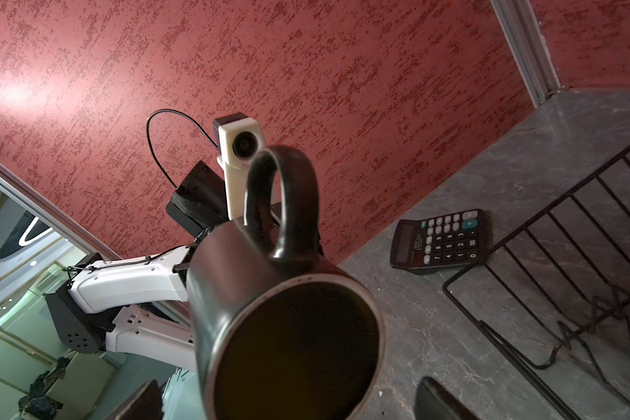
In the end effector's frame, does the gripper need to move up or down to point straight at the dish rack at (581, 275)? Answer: Down.
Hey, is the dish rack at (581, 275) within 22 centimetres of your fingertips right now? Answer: Nope.
